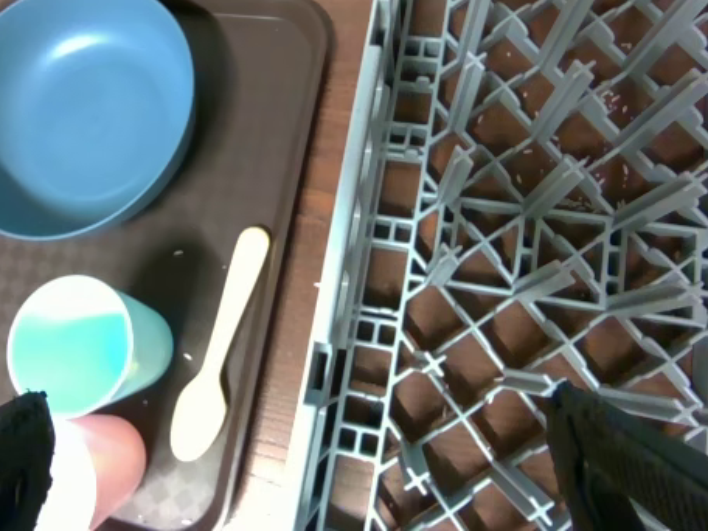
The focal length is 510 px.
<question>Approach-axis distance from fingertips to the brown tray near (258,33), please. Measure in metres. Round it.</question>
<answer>Approx. 0.36m.</answer>
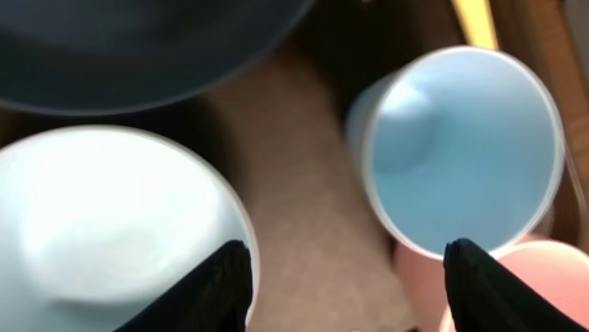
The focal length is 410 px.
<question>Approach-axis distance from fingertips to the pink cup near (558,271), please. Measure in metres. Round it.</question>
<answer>Approx. 0.06m.</answer>
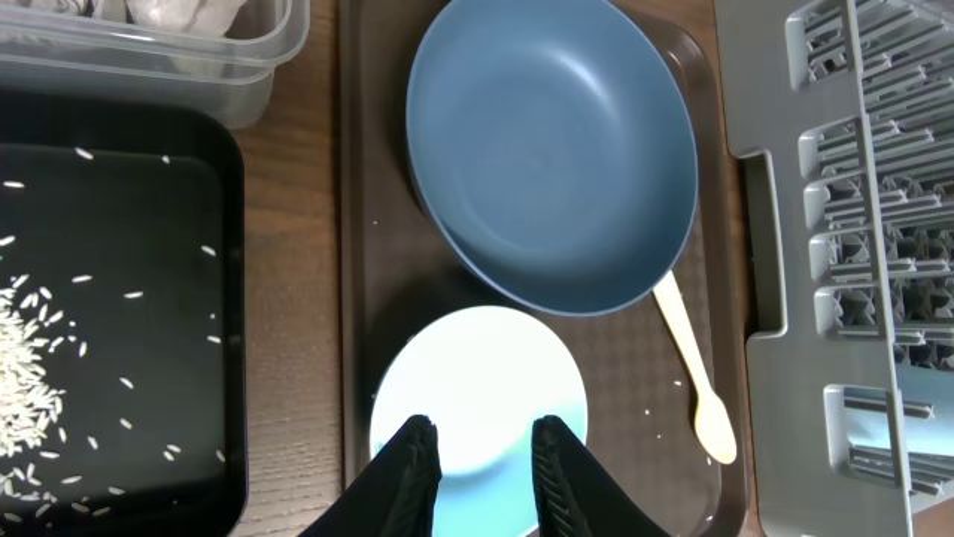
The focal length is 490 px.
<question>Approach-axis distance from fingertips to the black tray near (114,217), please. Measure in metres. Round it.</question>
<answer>Approx. 0.14m.</answer>
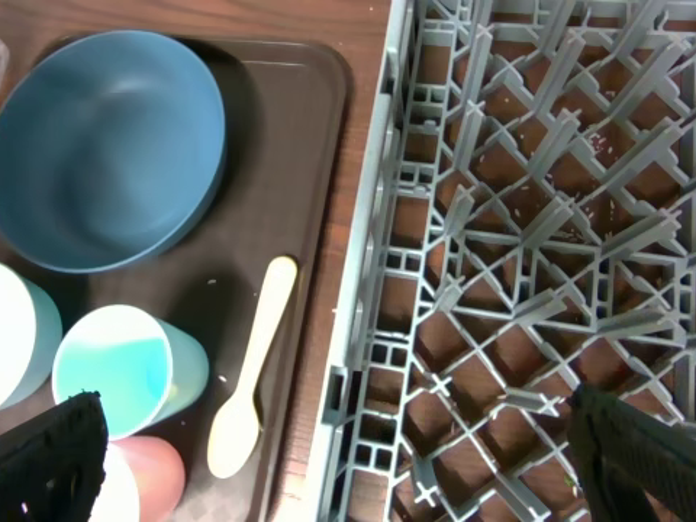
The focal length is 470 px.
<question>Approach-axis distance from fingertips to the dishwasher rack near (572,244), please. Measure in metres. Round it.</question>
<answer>Approx. 0.23m.</answer>
